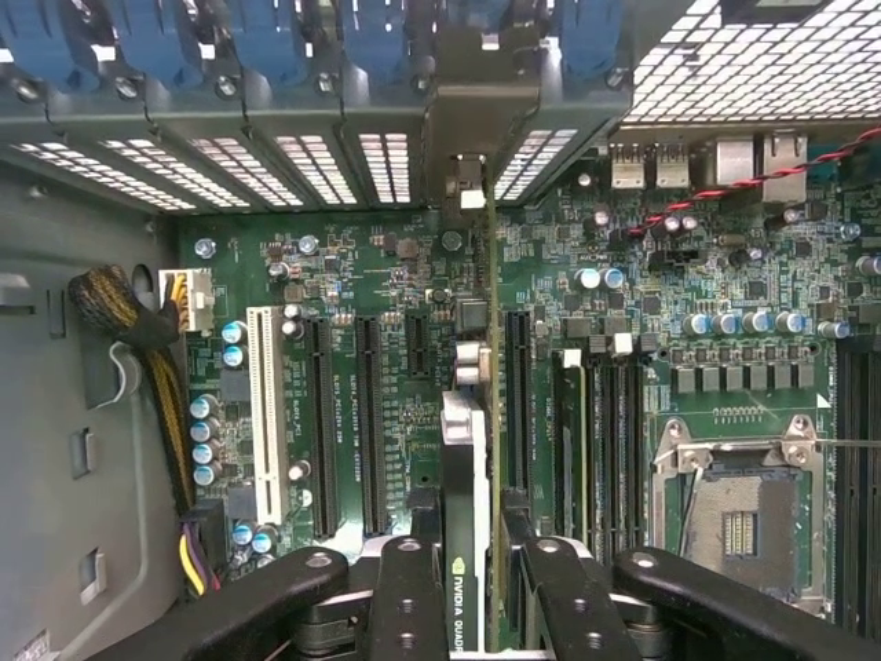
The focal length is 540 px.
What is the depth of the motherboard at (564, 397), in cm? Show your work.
Actual span: about 27.7 cm
Endpoints: (192, 397), (840, 397)
Apparent span = 840 - 192 = 648 px
Distance = focal length * actual span / apparent span = 540 * 27.7 / 648 = 23.1 cm
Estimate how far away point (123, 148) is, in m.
0.13
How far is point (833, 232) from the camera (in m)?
0.23
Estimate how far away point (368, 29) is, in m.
0.10
